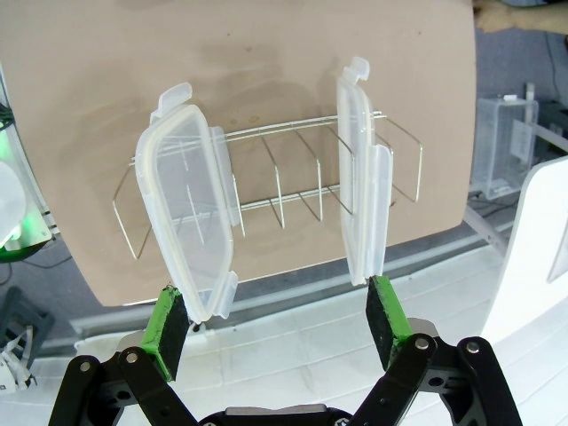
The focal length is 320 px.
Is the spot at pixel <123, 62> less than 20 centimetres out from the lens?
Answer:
no
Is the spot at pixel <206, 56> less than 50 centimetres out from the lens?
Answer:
yes
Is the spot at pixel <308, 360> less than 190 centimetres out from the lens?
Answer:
yes
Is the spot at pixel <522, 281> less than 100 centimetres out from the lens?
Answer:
yes
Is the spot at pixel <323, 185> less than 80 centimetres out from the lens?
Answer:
yes
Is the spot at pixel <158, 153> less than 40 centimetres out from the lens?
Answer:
yes
